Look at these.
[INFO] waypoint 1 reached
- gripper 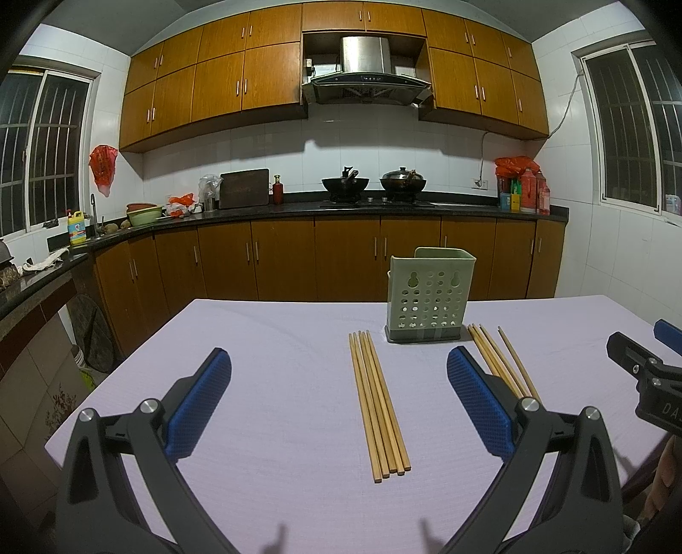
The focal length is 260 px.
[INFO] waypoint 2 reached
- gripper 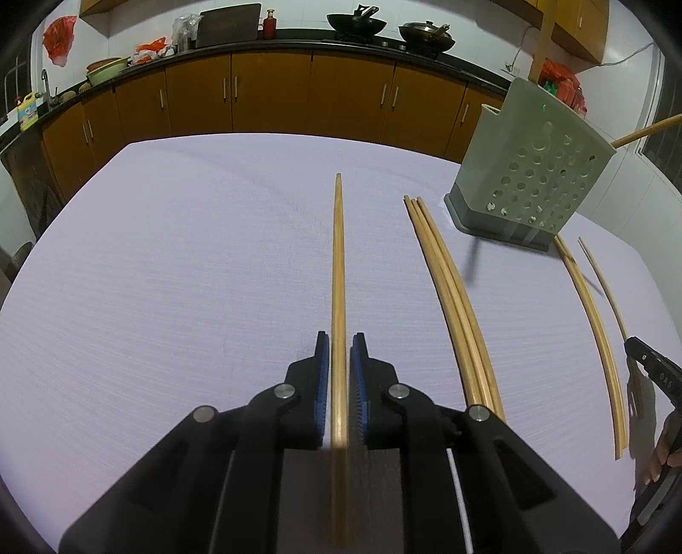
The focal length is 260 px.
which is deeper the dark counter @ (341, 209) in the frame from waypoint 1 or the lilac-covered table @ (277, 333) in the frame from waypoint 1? The dark counter
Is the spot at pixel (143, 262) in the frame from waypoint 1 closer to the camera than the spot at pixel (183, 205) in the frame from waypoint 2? No
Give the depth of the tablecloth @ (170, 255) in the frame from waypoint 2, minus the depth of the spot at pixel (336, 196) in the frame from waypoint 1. -1.55 m
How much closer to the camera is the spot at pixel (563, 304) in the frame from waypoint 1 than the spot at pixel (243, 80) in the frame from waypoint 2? 0.41 m
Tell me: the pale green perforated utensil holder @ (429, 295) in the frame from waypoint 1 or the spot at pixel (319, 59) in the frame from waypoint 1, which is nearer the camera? The pale green perforated utensil holder @ (429, 295) in the frame from waypoint 1
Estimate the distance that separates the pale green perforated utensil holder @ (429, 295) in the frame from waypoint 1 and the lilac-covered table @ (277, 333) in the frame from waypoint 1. 0.27 m
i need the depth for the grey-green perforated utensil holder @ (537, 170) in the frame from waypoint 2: 0.15 m
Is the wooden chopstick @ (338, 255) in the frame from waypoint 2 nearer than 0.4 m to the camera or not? Yes
